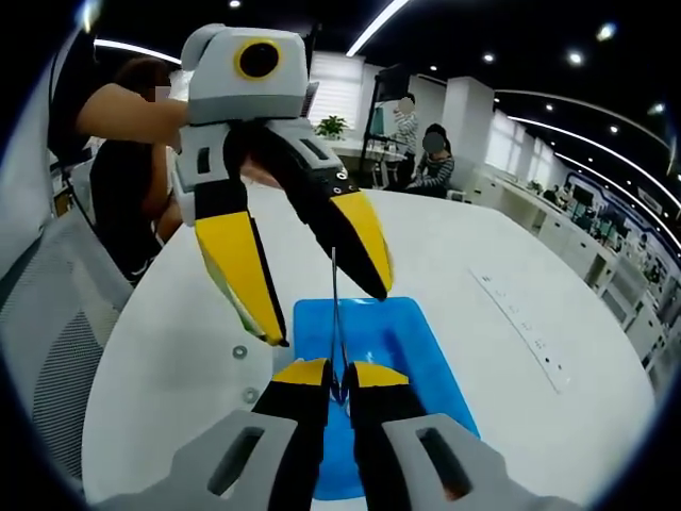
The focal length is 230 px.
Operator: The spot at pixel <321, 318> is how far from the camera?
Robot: 20.9 centimeters.
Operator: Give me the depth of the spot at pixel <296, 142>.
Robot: 11.6 centimeters.
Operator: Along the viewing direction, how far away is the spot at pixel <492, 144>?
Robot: 371.8 centimeters.
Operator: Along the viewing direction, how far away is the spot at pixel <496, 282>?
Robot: 36.3 centimeters.
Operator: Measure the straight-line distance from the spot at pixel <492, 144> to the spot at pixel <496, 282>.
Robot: 525.7 centimeters.
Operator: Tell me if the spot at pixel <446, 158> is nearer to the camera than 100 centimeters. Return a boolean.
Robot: False
